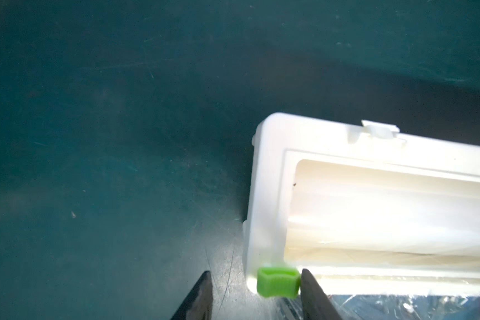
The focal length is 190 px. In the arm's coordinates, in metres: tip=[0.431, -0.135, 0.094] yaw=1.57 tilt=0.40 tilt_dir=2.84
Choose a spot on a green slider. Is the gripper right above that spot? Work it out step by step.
Green slider: pixel (278, 281)
Where the gripper would land: (255, 258)
Offset right in the picture ≈ 0.011 m
Offset up in the picture ≈ -0.006 m
Picture right, in the arm's axes = (cos(yaw), sin(yaw)) = (cos(1.57), sin(1.57)) = (0.001, 1.000)
Picture up, in the arm's axes = (-sin(yaw), cos(yaw)) = (-1.000, 0.001)
Move = offset right · picture right + offset up · picture up = 0.011 · (0.001, 1.000) + (-0.006) · (-1.000, 0.001) = (0.006, 0.011) m
Target = tip + move = (0.431, -0.135) + (0.006, 0.011) = (0.437, -0.124) m
Distance to move = √(0.006² + 0.011²) = 0.013 m
Lined up (within 0.02 m)? 0.013 < 0.02, so yes
